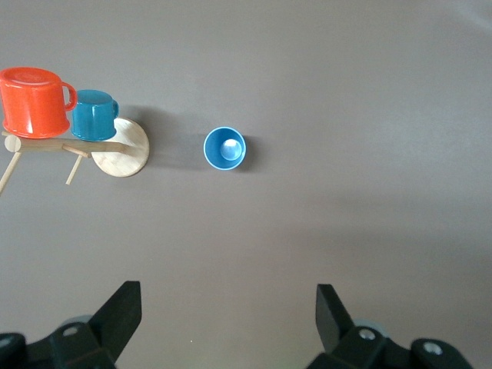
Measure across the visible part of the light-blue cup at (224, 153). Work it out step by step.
True size ≈ 8.3 cm
Edge pixels: (224, 127), (224, 170)
Size in pixels = 170 - 127 = 43 px
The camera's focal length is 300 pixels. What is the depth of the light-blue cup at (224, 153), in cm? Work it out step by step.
Depth = focal length × true size / size in pixels = 300 × 8.3 / 43 = 57.9 cm
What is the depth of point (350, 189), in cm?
64.7
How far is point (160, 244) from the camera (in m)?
0.685
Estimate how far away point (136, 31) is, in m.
0.635
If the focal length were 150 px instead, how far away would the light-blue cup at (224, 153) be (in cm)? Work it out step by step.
Depth = focal length × true size / size in pixels = 150 × 8.3 / 43 = 29.0 cm
